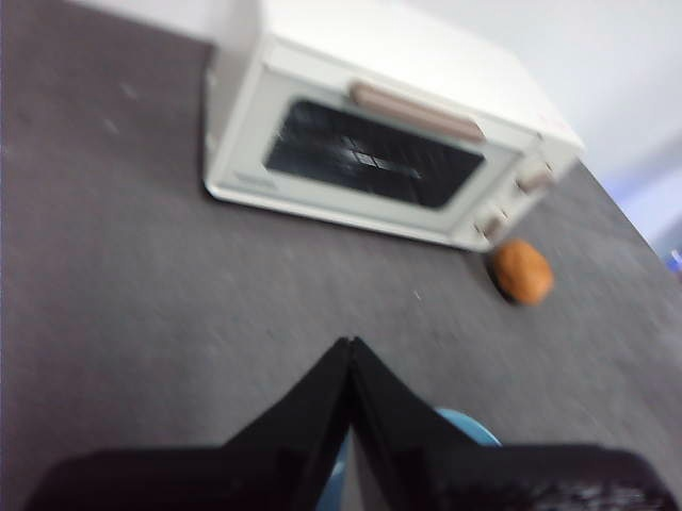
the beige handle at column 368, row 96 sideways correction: right: 15mm
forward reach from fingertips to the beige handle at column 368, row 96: 317mm
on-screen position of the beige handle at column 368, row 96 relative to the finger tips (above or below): above
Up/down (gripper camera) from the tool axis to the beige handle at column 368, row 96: up
